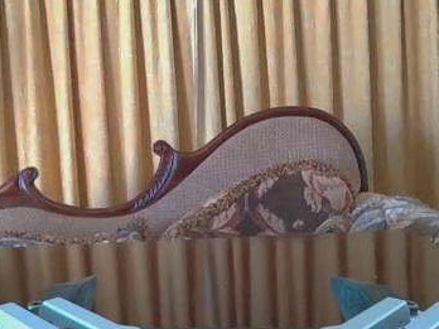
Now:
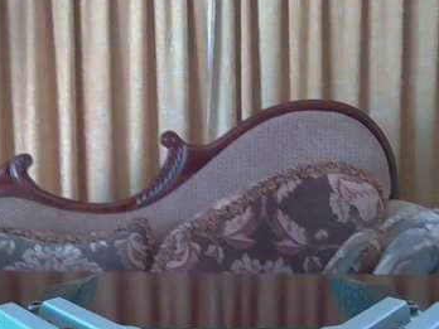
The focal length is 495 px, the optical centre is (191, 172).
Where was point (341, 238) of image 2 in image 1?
[314, 226]
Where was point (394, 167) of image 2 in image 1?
[363, 163]
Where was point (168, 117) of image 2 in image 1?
[159, 128]
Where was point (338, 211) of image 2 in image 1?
[312, 202]
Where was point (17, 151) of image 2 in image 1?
[21, 166]
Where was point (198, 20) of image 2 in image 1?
[183, 39]
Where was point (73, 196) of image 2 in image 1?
[75, 203]
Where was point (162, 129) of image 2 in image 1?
[153, 139]
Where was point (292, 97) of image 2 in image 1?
[271, 105]
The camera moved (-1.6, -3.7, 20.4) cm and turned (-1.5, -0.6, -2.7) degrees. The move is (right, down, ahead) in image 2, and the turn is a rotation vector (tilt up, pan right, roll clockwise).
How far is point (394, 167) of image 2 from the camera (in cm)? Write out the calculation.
Same point in image 1: (363, 163)
Lens distortion: small
Without the rotation = (363, 163) rotated by (1.5, 0.6, 2.7) degrees = (369, 158)
Disparity in x = 369 − 394 = -25 px
Pixels from centre = 369 − 191 = 178 px
Depth = (focal length × move right − pixels from centre × move ahead) ÷ disparity = (495 × (-1.6) − 178 × 20.4) ÷ (-25) = (-792 − 3631.2) ÷ (-25) = -4423.2 ÷ (-25) = 176.9 cm
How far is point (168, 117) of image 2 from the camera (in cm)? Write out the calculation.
Same point in image 1: (159, 128)
Lens distortion: small
Without the rotation = (159, 128) rotated by (1.5, 0.6, 2.7) degrees = (167, 114)
Disparity in y = 114 − 117 = -3 px, too small to triangulate
Depth by eye ≈ 229.6 cm
